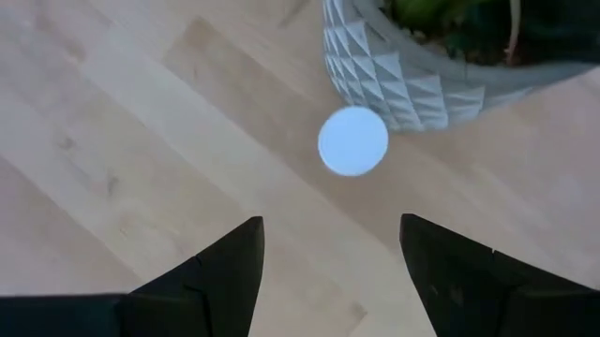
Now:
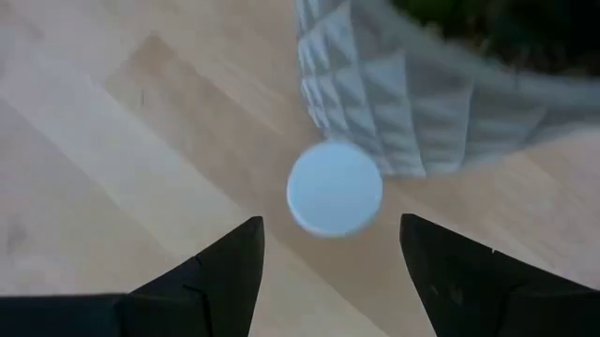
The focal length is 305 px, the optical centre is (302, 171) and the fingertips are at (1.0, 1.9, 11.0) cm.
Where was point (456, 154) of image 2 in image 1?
[441, 114]
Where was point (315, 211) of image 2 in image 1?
[339, 159]
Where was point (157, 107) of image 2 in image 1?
[207, 79]
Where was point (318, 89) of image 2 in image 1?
[340, 65]
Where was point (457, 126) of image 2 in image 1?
[436, 96]
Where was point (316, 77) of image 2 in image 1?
[339, 57]
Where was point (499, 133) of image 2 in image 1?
[463, 101]
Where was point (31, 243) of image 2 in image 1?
[124, 188]
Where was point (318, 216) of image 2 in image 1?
[341, 164]
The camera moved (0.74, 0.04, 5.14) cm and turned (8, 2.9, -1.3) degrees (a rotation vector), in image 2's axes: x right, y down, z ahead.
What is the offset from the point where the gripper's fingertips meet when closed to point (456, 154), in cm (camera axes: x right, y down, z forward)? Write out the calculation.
In image 1: (441, 114)
Lens distortion: small
Corrected for the turn = (441, 114) rotated by (-8, -2.9, 1.3) degrees = (422, 161)
Disparity in x = 422 − 456 = -34 px
Pixels from centre = 422 − 302 = 120 px
Depth = (focal length × move right − pixels from centre × move ahead) / disparity = (305 × 0.74 − 120 × 5.14) / (-34) = (225.7 − 616.8) / (-34) = -391.1 / (-34) = 11.5 cm
Right of the camera = (x − centre x) × depth / focal length = (456 − 302) × 11.5 / 305 = 5.8 cm
Down from the camera = (y − centre y) × depth / focal length = (154 − 171) × 11.5 / 305 = -0.6 cm
Offset = (right, down, depth) − fingertips = (5.8, -0.6, 11.5) − (1.0, 1.9, 11.0) = (4.8, -2.5, 0.5) cm
Would closing now pinch that exact spot? no
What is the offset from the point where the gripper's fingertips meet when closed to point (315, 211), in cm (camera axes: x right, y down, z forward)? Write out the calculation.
In image 1: (339, 159)
Lens distortion: small
Corrected for the turn = (339, 159) rotated by (-8, -2.9, 1.3) degrees = (323, 202)
Disparity in y = 202 − 211 = -9 px, too small to triangulate
Estimated depth ≈ 11.5 cm
Right of the camera = (x − centre x) × depth / focal length = (315 − 302) × 11.5 / 305 = 0.5 cm
Down from the camera = (y − centre y) × depth / focal length = (211 − 171) × 11.5 / 305 = 1.5 cm
Offset = (right, down, depth) − fingertips = (0.5, 1.5, 11.5) − (1.0, 1.9, 11.0) = (-0.5, -0.4, 0.5) cm
Would closing now pinch that exact spot? maybe
